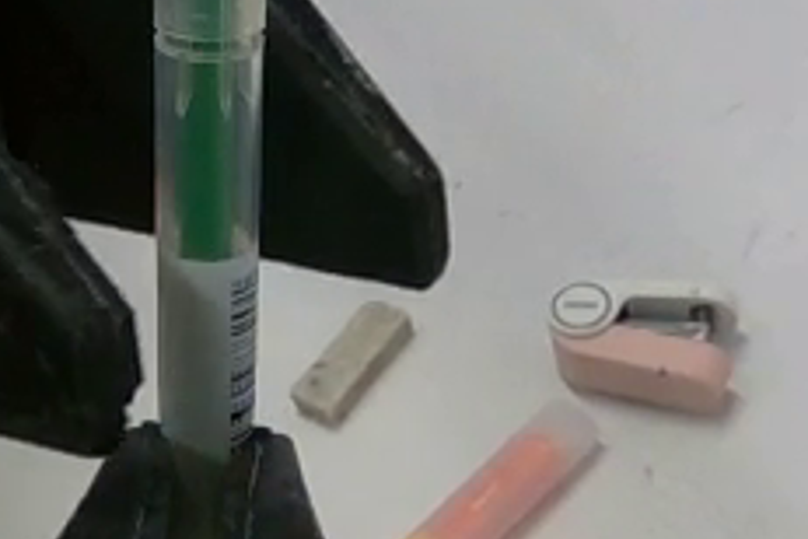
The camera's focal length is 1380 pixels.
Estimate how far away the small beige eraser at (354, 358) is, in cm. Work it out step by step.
Actual size ≈ 5.7 cm
Edges: (307, 415), (397, 308)
Size in pixels = sqrt((397 - 307)^2 + (415 - 308)^2) = 140 px
Depth = focal length * actual size / size in pixels = 1380 * 5.7 / 140 = 56.2 cm
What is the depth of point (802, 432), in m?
0.462
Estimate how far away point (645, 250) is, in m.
0.535
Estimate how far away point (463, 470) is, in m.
0.492
